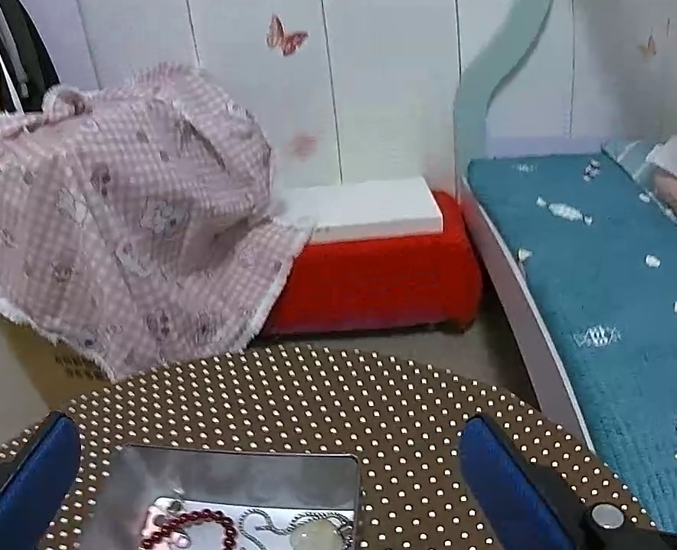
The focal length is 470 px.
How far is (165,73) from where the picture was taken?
1.181 m

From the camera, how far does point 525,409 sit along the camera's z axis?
0.331 m

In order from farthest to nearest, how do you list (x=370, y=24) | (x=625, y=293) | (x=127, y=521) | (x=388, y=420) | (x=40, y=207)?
(x=370, y=24) → (x=625, y=293) → (x=40, y=207) → (x=388, y=420) → (x=127, y=521)

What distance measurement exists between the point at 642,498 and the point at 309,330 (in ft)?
3.428

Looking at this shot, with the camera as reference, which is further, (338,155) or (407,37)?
(338,155)

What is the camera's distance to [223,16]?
4.024ft

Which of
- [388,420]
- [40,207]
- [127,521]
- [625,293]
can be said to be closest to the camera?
[127,521]

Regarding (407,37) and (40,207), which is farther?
(407,37)

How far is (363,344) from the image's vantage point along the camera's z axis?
1426 mm

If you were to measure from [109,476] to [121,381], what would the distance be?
176mm

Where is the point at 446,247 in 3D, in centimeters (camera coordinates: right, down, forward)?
(29.2, -7.5, 125.5)

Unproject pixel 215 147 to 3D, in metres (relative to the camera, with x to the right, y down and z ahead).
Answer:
(-0.295, -0.315, 1.104)

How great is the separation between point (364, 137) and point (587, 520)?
1.462 m

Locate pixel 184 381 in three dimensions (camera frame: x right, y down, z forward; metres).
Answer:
(-0.134, 0.093, 0.391)

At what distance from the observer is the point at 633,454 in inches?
21.98

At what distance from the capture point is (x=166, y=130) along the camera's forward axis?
3.199ft

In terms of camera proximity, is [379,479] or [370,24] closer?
[379,479]

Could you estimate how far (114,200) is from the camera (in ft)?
2.595

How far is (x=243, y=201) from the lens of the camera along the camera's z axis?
1.177 m

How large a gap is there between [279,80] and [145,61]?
16.83 inches

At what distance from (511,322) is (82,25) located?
147.2 cm

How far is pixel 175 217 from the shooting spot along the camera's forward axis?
96.1 centimetres

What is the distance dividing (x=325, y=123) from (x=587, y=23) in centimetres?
94.1
